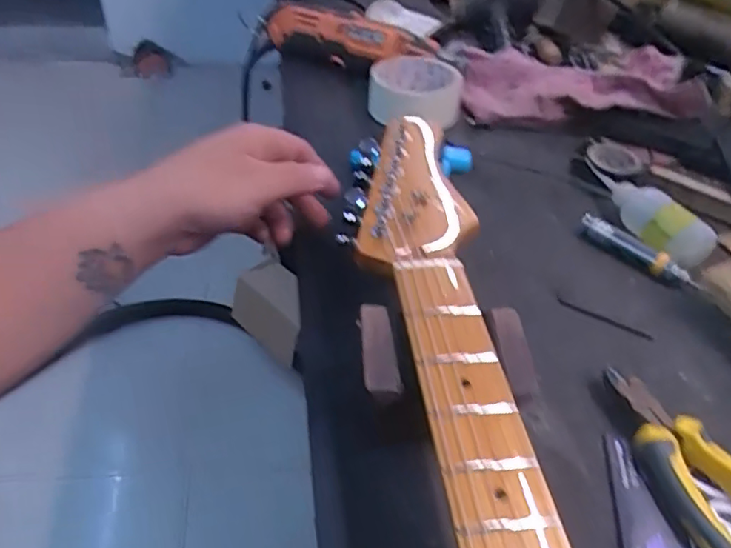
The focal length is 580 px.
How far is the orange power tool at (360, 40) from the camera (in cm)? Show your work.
Edge pixels: (268, 15), (435, 54)
Actual size across the view ≈ 18.9 cm
Apparent size = sqrt((435 - 268)^2 + (54 - 15)^2) = 171 px
Distance = focal length * actual size / apparent size = 580 * 18.9 / 171 = 64.1 cm
